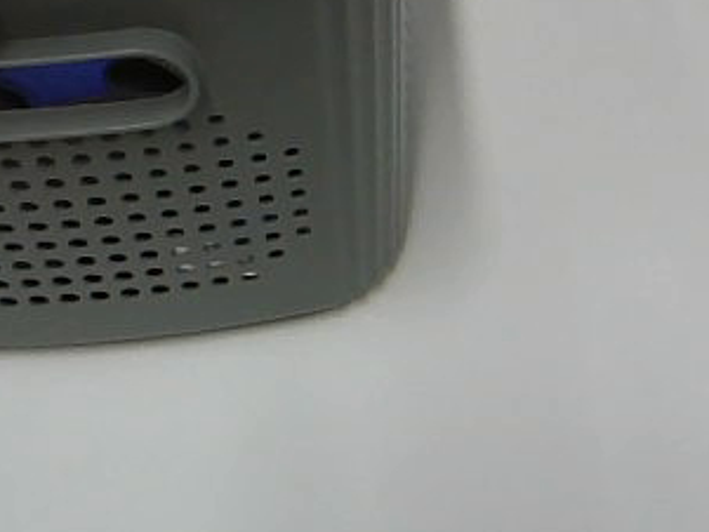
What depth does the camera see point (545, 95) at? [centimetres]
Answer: Roughly 50.3 cm from the viewpoint.
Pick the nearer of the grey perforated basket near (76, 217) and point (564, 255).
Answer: The grey perforated basket near (76, 217) is nearer.
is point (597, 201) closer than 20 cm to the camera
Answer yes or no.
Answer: No.
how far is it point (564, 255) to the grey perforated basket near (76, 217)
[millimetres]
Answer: Somewhere around 186 mm.
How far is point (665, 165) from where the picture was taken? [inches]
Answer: 18.7 in, roughly.
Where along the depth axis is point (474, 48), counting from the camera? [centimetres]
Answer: Close to 52.5 cm.
